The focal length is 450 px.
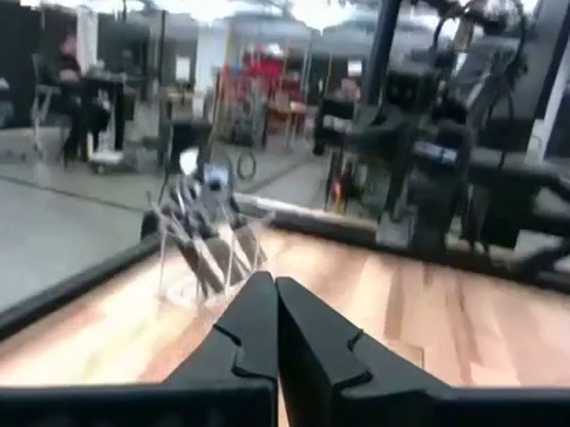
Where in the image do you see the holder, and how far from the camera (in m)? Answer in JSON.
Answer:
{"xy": [206, 262], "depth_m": 0.518}

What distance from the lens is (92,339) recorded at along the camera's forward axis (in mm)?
398

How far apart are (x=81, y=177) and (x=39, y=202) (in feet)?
2.779

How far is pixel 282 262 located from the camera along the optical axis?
0.648m

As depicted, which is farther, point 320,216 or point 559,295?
point 320,216

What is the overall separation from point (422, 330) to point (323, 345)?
481 mm

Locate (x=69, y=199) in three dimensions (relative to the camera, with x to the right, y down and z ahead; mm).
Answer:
(-1759, -112, 3458)

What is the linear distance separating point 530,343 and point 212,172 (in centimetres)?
42.5

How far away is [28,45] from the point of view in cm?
374.2

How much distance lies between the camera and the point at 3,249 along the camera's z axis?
7.994 ft

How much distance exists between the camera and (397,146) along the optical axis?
1.676 feet

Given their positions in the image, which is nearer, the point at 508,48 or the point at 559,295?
the point at 559,295

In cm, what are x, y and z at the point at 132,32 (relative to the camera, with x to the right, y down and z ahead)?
(-143.8, -170.8, 405.7)

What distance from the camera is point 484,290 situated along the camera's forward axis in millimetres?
653

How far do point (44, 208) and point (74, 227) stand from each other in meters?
0.478

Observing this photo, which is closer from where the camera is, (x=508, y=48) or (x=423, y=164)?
(x=423, y=164)

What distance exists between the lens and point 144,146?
4.341 meters

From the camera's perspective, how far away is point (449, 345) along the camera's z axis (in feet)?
1.625
